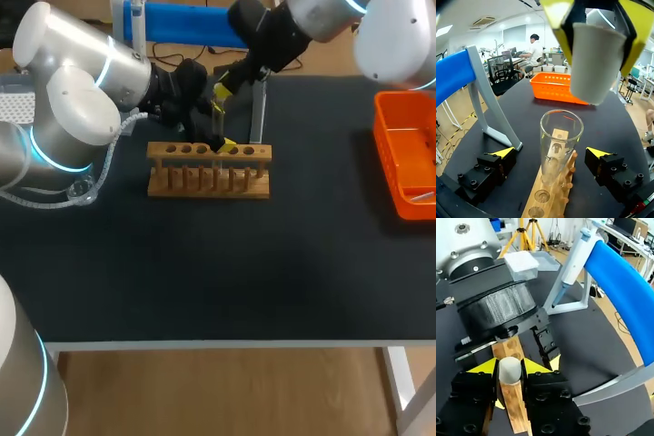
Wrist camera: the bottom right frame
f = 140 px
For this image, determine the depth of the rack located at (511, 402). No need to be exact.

Relative to the camera, the rack located at (511, 402) sits at a depth of 277 millimetres.

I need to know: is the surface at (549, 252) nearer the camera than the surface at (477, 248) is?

No.

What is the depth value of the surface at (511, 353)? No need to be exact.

The surface at (511, 353) lies at roughly 273 millimetres from the camera.

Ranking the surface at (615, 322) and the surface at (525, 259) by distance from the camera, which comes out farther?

In terms of distance to the camera, between the surface at (615, 322) and the surface at (525, 259) the larger belongs to the surface at (615, 322).

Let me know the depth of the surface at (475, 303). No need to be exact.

In camera coordinates, the surface at (475, 303) has a depth of 85 millimetres.

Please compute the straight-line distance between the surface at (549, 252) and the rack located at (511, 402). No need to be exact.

The distance separating the surface at (549, 252) and the rack located at (511, 402) is roughly 2377 millimetres.

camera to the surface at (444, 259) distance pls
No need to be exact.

Relative to the camera, the surface at (444, 259) sits at a depth of 104 millimetres.

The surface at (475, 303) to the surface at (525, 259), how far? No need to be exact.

The Euclidean distance from the surface at (475, 303) to the surface at (525, 259) measures 481 millimetres.

